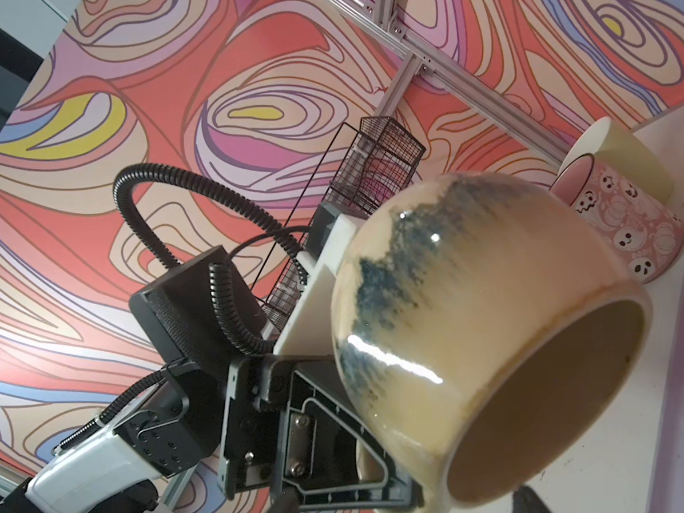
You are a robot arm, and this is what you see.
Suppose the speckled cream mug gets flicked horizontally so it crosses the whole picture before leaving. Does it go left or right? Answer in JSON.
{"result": "left"}
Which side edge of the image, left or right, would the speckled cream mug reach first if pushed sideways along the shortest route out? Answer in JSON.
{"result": "right"}
